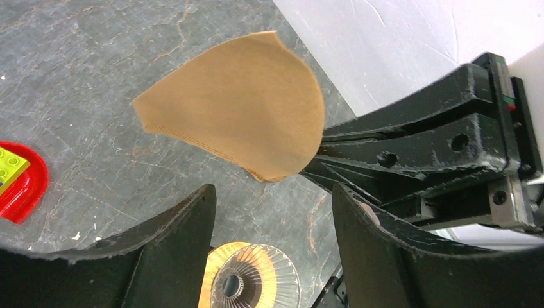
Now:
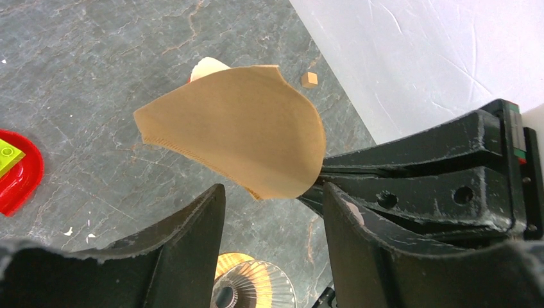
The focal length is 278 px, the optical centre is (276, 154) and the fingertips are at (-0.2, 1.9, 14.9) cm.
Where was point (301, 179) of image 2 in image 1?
[302, 151]
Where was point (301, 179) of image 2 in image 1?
[303, 151]
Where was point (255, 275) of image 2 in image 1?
[258, 260]
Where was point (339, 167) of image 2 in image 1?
[339, 135]
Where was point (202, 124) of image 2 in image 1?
[201, 105]
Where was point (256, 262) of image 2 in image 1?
[258, 246]
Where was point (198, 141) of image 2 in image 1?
[196, 125]
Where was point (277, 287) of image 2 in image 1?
[280, 270]
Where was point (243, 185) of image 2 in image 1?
[246, 167]
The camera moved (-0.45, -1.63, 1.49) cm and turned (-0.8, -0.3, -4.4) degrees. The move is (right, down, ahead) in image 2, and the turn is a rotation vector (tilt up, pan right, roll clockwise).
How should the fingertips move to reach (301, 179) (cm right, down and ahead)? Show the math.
Same point in image 1: (302, 151)
Lens distortion: small
With the camera's turn undone = (302, 151) rotated by (0.8, 0.3, 4.4) degrees = (304, 149)
Disparity in y = 149 - 179 = -30 px
Pixels from centre = 149 - 154 = -5 px
Depth = (focal length * move down - pixels from centre * move ahead) / disparity = (278 * (-1.63) - (-5) * 1.49) / (-30) = (-453.14 - (-7.45)) / (-30) = -445.69 / (-30) = 14.9 cm
Right of the camera = (x - centre x) * depth / focal length = (301 - 276) * 14.9 / 278 = 1.3 cm
Down from the camera = (y - centre y) * depth / focal length = (179 - 154) * 14.9 / 278 = 1.3 cm
From the fingertips = (right, down, depth) - fingertips = (1.3, 1.3, 14.9) - (-0.2, 1.9, 14.9) = (1.5, -0.6, 0.0) cm
Between the fingers? yes
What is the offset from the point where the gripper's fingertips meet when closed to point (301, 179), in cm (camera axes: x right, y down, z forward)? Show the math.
Same point in image 1: (303, 151)
Lens distortion: small
With the camera's turn undone = (303, 151) rotated by (0.8, 0.3, 4.4) degrees = (305, 149)
Disparity in y = 149 - 179 = -30 px
Pixels from centre = 149 - 154 = -5 px
Depth = (focal length * move down - pixels from centre * move ahead) / disparity = (278 * (-1.63) - (-5) * 1.49) / (-30) = (-453.14 - (-7.45)) / (-30) = -445.69 / (-30) = 14.9 cm
Right of the camera = (x - centre x) * depth / focal length = (301 - 276) * 14.9 / 278 = 1.3 cm
Down from the camera = (y - centre y) * depth / focal length = (179 - 154) * 14.9 / 278 = 1.3 cm
From the fingertips = (right, down, depth) - fingertips = (1.3, 1.3, 14.9) - (-0.2, 1.9, 14.9) = (1.5, -0.6, 0.0) cm
Between the fingers? yes
